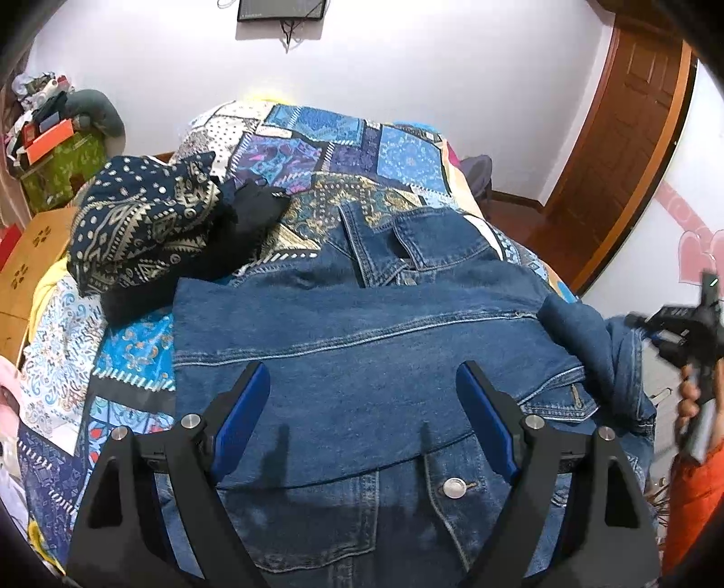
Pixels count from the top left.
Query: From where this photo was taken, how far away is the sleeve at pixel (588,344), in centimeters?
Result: I'd say 18.7 centimeters.
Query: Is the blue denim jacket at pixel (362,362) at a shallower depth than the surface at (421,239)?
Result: yep
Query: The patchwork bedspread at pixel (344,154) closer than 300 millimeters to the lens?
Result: nope
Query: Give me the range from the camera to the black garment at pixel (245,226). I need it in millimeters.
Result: The camera is 303 millimeters from the black garment at pixel (245,226).
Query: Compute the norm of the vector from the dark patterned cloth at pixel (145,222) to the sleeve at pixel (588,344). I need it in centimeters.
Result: It's about 42.9 centimeters.
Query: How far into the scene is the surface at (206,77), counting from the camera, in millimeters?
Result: 890 millimeters or so.
